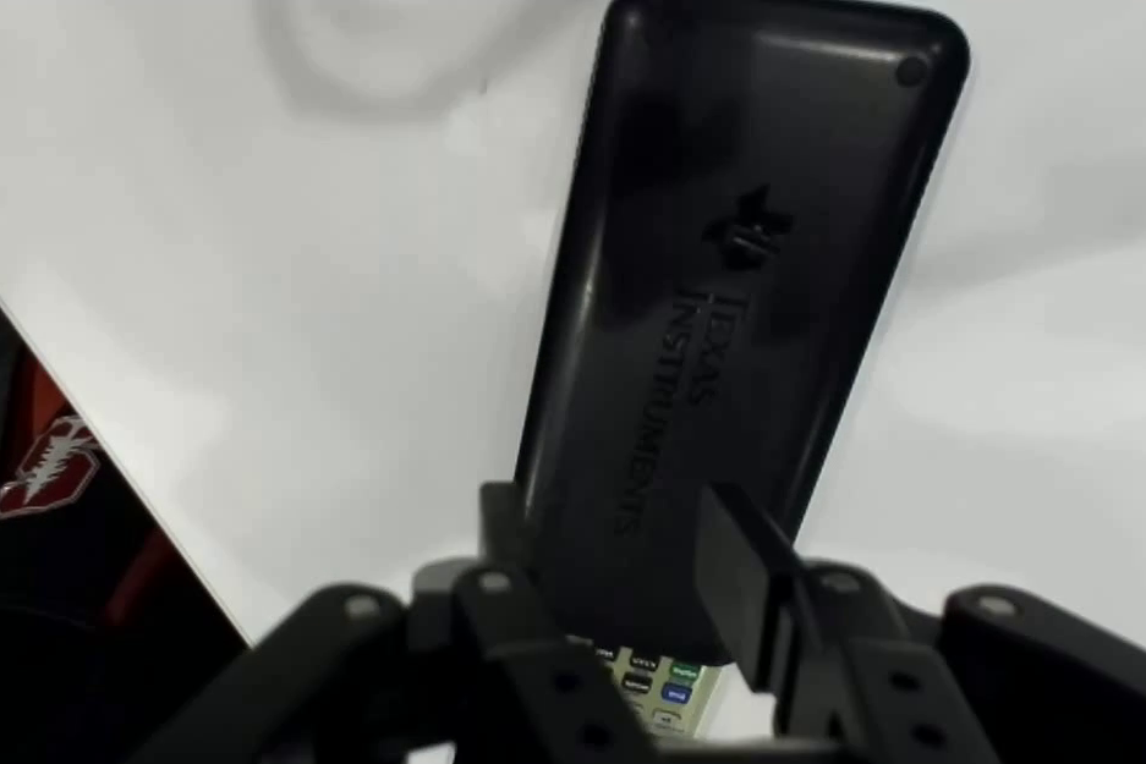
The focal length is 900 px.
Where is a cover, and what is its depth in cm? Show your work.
Pixel: (706, 342)
Edge pixels: (550, 287), (862, 356)
Size in the image = sqrt((862 - 550)^2 + (356 - 287)^2) = 320 px
Real size: about 8.7 cm
Depth = focal length * real size / size in the image = 900 * 8.7 / 320 = 24.5 cm
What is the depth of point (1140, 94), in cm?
21.2
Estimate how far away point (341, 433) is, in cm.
29.5
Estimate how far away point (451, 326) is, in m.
0.269
